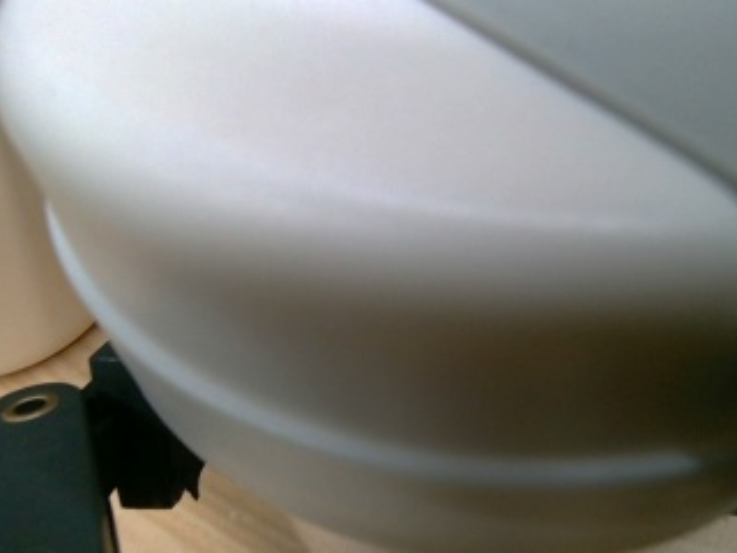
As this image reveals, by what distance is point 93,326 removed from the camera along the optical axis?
0.202 meters

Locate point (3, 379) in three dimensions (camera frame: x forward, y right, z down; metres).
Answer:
(0.190, -0.135, 0.038)

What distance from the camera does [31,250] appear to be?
0.167 meters

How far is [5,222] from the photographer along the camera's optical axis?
15.8cm

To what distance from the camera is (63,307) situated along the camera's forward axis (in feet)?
0.604

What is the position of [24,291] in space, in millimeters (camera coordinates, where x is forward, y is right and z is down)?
(171, -115, 5)

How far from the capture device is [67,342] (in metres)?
0.192

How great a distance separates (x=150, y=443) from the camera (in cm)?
7.4

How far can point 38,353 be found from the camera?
18.6 centimetres

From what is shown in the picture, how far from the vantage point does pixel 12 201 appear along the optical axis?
15.7 centimetres

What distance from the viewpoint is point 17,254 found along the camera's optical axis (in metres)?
0.164

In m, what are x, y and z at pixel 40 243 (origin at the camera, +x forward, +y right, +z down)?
(0.169, -0.108, -0.011)
